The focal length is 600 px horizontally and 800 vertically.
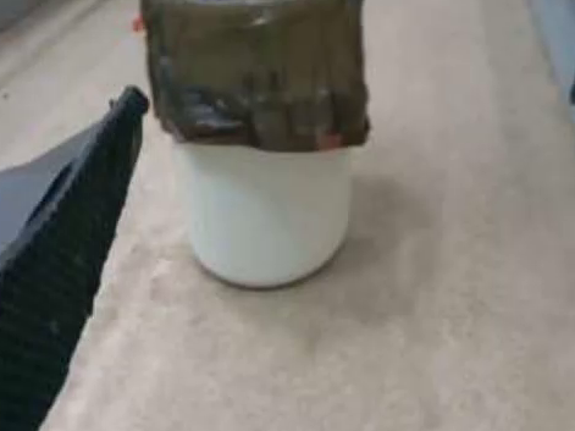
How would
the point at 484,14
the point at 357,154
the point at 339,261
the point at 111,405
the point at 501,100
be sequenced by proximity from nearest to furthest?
the point at 111,405 → the point at 339,261 → the point at 357,154 → the point at 501,100 → the point at 484,14

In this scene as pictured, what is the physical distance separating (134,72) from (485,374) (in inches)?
32.73

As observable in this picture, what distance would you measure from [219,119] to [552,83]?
687 mm

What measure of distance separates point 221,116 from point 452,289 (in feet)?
0.936

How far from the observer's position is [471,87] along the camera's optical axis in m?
1.017

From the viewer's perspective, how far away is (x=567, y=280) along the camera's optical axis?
64.2 centimetres

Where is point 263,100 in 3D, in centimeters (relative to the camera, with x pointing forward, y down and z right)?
(57.6, -8.4, -2.2)

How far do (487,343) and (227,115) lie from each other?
0.307 meters

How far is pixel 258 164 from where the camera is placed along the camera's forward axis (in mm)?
611

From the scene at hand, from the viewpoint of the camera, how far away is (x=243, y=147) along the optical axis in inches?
23.67

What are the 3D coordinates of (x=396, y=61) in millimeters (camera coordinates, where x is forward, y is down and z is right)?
(1119, -223, 210)

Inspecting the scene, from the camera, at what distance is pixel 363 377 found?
56.8cm

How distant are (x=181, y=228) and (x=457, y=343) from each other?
363 mm

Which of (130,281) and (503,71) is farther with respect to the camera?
(503,71)

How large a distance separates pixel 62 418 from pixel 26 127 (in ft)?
1.839

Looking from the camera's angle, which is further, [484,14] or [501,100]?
[484,14]

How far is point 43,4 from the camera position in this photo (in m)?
1.497

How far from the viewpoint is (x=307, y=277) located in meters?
0.687

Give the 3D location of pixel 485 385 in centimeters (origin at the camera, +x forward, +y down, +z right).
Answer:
(54.9, 11.8, 18.4)

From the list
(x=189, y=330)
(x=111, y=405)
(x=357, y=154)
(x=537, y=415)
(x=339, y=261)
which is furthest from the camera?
(x=357, y=154)

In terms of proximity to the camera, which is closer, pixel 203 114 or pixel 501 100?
pixel 203 114

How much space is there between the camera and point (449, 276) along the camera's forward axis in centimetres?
66.5

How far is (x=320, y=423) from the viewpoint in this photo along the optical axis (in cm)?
53.5
